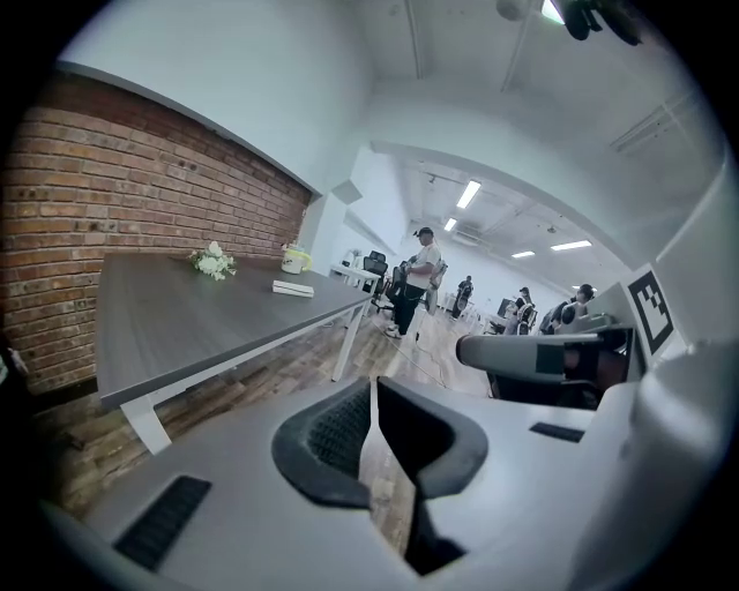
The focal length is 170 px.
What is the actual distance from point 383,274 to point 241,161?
8.844 feet

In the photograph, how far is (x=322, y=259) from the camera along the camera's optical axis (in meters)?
1.786

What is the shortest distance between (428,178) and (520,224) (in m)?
2.692

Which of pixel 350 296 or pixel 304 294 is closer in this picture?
pixel 304 294

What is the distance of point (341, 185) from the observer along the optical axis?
4.695 feet

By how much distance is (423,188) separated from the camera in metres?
3.797

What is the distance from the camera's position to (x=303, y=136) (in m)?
0.960

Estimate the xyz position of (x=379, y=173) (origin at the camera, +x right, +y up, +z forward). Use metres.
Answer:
(0.145, 1.894, 2.412)

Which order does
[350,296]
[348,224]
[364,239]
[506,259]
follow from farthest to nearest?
[506,259]
[364,239]
[348,224]
[350,296]

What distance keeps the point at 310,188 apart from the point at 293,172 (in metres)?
0.288

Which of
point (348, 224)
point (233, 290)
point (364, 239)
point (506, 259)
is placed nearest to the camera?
point (233, 290)

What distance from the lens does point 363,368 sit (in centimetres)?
155.5

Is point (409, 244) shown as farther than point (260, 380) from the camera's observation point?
Yes

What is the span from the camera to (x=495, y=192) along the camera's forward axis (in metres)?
2.807

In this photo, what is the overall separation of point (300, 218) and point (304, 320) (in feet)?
4.482

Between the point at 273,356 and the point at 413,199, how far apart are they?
16.242ft

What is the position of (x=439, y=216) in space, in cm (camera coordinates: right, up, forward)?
(213.6, 241.7, 492.1)

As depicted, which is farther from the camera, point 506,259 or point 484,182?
point 506,259

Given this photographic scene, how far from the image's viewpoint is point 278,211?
4.070 feet

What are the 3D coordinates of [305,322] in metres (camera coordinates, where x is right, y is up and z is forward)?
(-0.191, -0.083, 0.496)

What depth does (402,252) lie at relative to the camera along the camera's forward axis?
5.148 metres

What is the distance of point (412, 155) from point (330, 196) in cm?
91.8

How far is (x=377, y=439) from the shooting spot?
2.885 ft
